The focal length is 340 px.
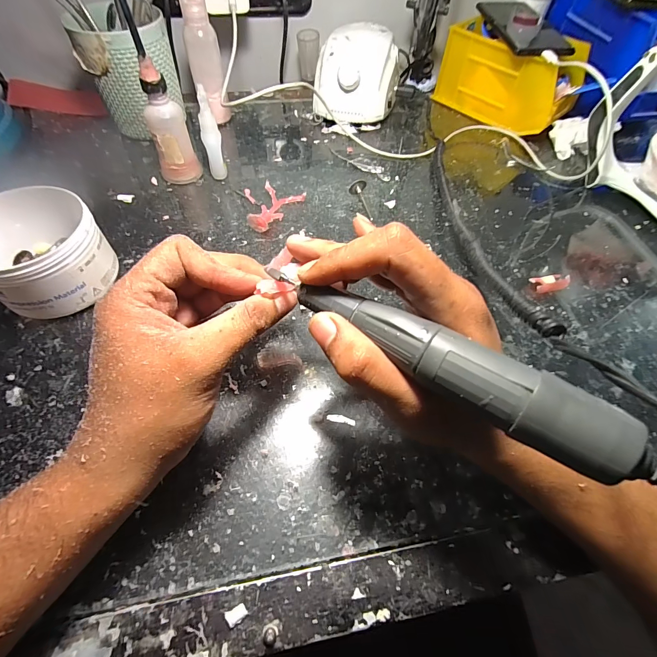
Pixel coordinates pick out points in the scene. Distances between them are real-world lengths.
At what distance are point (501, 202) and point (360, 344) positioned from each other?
34.1 centimetres

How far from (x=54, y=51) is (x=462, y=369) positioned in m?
0.66

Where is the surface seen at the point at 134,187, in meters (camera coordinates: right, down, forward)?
(-0.212, -0.154, 0.374)

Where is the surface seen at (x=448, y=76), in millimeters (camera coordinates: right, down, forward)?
(170, -356, 483)

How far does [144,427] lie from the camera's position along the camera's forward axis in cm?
15.6

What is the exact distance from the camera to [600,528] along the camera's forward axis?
169 millimetres

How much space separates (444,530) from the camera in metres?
0.21

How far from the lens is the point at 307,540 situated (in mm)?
205

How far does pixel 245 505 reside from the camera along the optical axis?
21.3 centimetres

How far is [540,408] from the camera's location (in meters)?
0.12

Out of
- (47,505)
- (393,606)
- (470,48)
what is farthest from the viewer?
(470,48)

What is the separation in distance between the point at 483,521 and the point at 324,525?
0.330ft

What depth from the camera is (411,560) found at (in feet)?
0.67

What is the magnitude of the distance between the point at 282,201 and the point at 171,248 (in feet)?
0.71

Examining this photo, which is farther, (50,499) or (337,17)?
(337,17)

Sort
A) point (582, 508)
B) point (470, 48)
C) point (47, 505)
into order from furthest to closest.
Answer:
1. point (470, 48)
2. point (582, 508)
3. point (47, 505)

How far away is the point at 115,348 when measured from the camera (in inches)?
6.22

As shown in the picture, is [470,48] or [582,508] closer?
[582,508]

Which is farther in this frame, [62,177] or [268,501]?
[62,177]

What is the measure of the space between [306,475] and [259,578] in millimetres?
60

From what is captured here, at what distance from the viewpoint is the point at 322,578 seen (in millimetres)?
196

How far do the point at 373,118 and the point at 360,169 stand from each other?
3.97 inches

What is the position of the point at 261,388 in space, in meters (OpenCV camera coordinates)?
(-0.050, 0.044, 0.254)
